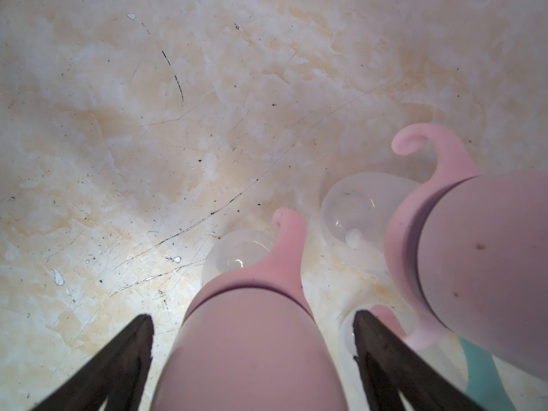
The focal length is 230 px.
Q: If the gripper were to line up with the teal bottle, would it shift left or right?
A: Right.
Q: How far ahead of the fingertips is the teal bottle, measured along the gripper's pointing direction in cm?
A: 1.7cm.
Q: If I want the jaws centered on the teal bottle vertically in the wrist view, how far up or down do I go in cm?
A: 4.9cm down.
